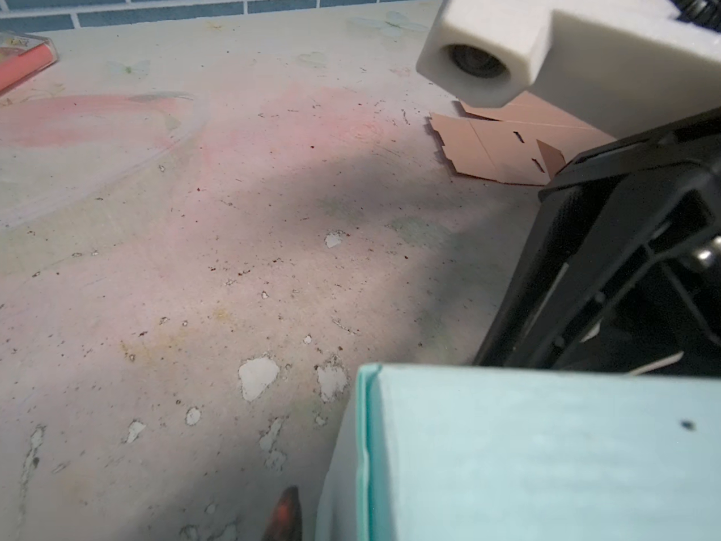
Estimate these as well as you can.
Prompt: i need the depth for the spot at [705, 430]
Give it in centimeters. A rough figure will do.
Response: 7 centimeters

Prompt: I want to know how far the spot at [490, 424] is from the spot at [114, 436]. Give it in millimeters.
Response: 156 millimeters

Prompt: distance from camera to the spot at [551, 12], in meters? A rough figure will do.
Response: 0.10 meters

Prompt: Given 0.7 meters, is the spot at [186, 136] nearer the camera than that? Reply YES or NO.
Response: YES

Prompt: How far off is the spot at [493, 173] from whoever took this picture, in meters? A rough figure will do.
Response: 0.33 meters

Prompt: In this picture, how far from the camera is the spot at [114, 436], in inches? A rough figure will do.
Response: 6 inches

